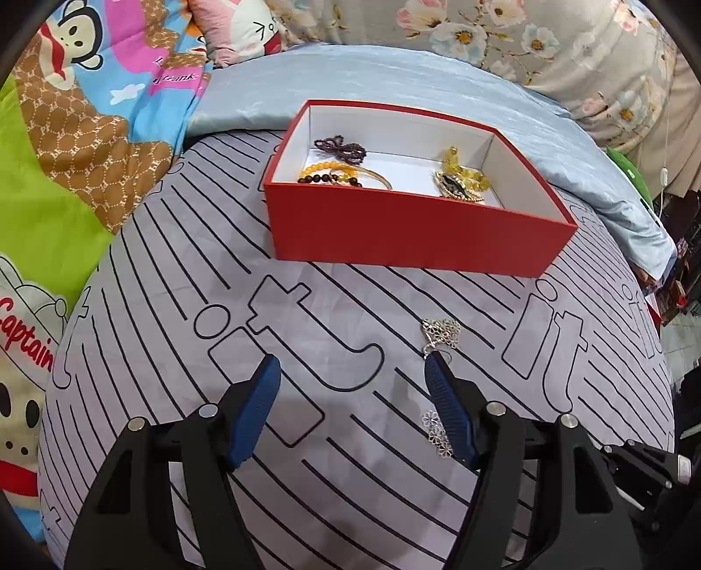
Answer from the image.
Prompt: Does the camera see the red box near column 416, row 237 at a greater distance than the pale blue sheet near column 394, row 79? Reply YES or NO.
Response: NO.

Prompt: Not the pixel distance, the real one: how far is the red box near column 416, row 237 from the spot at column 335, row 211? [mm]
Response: About 55 mm.

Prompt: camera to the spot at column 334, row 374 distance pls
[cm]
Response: About 14.6 cm.

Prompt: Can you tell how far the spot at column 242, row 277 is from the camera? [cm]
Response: About 17.8 cm.

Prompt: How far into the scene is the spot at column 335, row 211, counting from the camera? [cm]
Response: About 15.2 cm.

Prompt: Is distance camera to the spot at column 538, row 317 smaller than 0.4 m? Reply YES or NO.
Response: YES.

